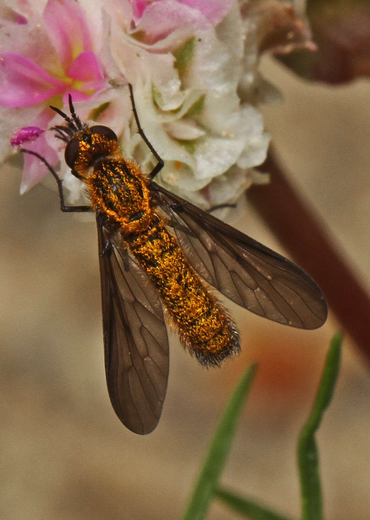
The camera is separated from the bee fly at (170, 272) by 3.8 centimetres.
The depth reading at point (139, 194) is 3.8 centimetres.
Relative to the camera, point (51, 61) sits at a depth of 3.4 centimetres.
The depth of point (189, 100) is 3.4 centimetres.
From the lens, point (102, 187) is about 3.7 centimetres away.
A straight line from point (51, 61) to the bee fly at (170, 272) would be 0.9 centimetres long.
